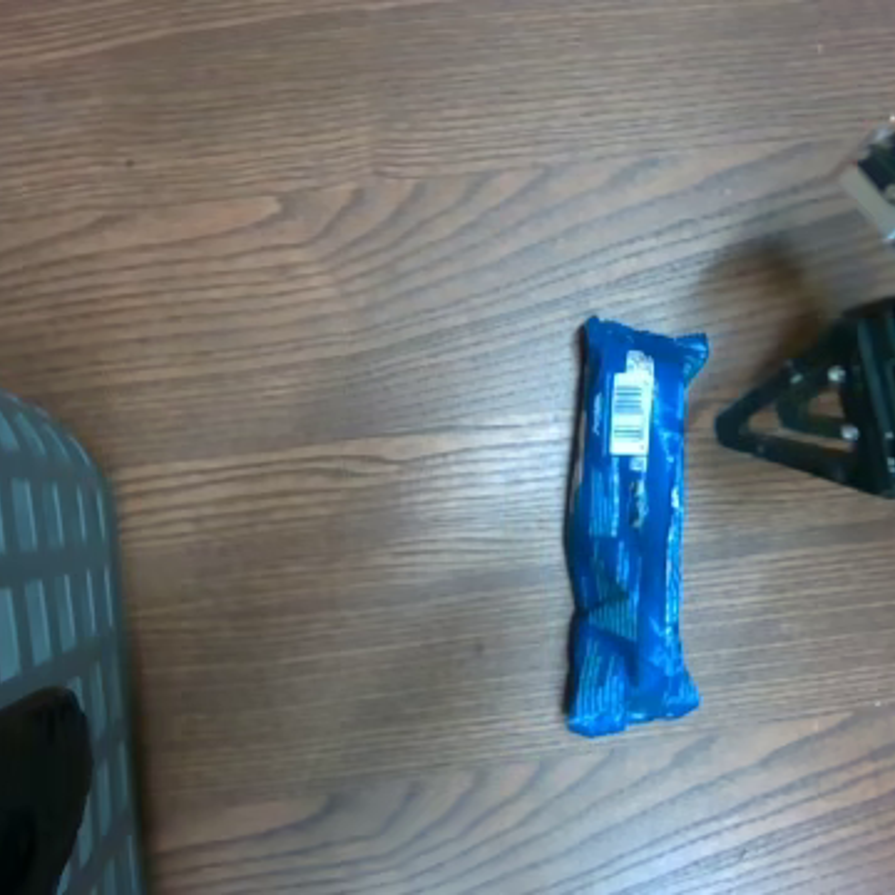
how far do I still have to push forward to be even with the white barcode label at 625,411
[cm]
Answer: Estimated 27 centimetres.
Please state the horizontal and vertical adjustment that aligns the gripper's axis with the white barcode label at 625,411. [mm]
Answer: Shift 55 millimetres right and 74 millimetres down.
